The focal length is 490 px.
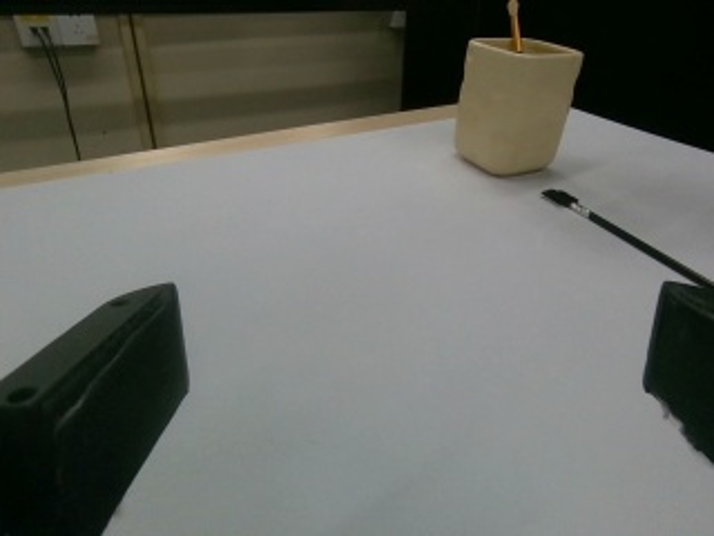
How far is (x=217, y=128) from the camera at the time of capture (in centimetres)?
162.2

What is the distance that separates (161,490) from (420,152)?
0.406 metres

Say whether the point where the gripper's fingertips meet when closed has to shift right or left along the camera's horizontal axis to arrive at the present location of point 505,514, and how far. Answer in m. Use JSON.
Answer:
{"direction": "right", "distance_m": 0.046}

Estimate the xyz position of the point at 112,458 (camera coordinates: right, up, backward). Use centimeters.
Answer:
(-3.5, -2.7, -7.0)

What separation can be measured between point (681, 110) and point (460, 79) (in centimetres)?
58.8

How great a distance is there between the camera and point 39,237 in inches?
13.15

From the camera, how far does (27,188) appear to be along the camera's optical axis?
393 mm

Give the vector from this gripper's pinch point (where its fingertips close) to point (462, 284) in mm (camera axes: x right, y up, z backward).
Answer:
(57, -3, -198)

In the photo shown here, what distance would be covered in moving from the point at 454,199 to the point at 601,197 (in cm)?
13.9

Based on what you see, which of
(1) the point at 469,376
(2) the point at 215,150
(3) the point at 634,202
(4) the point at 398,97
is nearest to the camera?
(1) the point at 469,376

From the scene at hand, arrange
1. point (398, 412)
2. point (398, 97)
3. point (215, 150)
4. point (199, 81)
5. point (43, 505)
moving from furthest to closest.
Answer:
point (398, 97), point (199, 81), point (215, 150), point (398, 412), point (43, 505)

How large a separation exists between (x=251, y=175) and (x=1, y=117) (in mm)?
1182

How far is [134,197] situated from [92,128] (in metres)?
1.200

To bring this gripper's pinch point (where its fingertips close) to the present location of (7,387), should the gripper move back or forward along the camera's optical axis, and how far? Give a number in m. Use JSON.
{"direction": "back", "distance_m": 0.053}

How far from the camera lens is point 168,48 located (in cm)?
142.0

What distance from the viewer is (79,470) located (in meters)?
0.062

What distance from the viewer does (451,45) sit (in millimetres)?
1270

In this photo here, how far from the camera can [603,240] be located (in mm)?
369

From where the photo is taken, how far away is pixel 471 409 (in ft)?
0.745

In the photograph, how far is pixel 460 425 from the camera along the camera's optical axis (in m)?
0.219

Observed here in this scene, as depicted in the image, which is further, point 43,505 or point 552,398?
point 552,398

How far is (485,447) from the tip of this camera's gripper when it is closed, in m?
0.128

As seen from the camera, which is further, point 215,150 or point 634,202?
point 215,150

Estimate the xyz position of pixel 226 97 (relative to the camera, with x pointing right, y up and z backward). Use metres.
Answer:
(-0.425, 0.558, -1.587)

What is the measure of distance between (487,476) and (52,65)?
1.481 m

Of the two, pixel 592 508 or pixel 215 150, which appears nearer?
pixel 592 508

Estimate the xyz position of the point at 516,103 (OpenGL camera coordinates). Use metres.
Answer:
(0.139, 0.143, -0.418)
